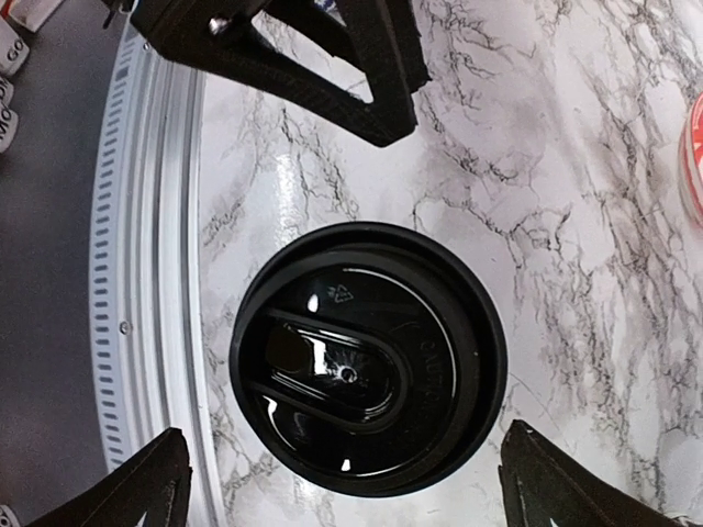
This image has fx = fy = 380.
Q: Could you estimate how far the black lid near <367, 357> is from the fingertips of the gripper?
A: 2.9 cm
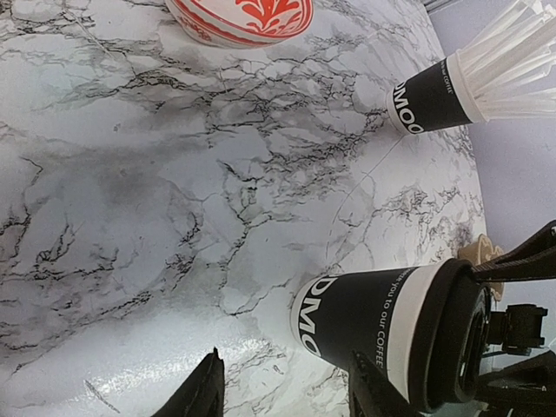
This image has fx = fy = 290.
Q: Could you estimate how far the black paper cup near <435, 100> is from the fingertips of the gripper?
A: 29.9 cm
